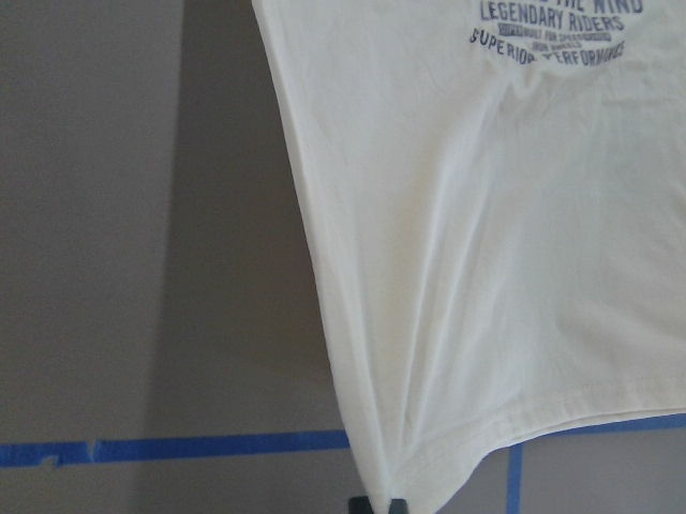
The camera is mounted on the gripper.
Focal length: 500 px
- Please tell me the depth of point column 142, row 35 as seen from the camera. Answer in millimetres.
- Close to 246 mm.
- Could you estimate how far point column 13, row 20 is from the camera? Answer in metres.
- The camera is 0.230 m from point column 13, row 20.
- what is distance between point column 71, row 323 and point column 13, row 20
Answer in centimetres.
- They're about 14.4 cm apart.
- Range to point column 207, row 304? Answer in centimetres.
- The camera is 25.3 cm from point column 207, row 304.
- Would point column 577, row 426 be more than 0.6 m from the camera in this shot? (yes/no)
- No.
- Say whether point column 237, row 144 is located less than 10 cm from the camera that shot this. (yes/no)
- No.
